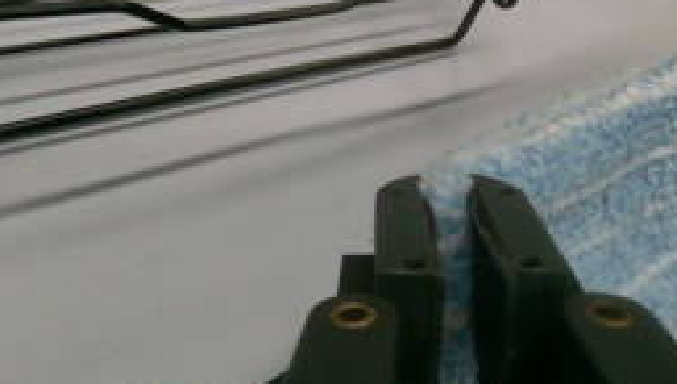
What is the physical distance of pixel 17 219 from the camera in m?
0.16

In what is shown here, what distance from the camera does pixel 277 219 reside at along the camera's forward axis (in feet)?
0.57

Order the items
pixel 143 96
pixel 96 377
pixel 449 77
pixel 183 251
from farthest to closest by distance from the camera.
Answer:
pixel 449 77 → pixel 143 96 → pixel 183 251 → pixel 96 377

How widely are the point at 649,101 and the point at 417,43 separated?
0.14 m

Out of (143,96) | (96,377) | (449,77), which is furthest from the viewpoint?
(449,77)

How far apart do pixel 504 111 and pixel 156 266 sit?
5.59 inches

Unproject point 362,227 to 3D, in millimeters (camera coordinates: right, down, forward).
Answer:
(8, 11, 179)

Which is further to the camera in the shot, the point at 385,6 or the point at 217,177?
the point at 385,6

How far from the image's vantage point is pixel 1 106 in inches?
6.97

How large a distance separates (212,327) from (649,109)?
0.382ft

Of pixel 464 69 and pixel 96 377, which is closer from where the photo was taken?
pixel 96 377

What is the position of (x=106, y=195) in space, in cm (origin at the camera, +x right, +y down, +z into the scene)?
(-6.6, 0.1, 16.8)

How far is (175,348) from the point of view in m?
0.15

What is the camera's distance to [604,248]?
0.374 ft

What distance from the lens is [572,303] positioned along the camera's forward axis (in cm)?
6.9

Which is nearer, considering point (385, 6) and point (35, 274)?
point (35, 274)

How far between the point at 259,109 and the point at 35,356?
9.9 centimetres

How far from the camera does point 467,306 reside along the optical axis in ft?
0.30

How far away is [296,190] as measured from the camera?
0.18m

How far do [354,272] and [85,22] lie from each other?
160 millimetres

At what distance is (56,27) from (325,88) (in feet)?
0.30

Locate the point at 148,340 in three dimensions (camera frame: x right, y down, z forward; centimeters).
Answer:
(-4.8, 3.8, 14.8)

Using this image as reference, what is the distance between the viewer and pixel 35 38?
19.4 centimetres
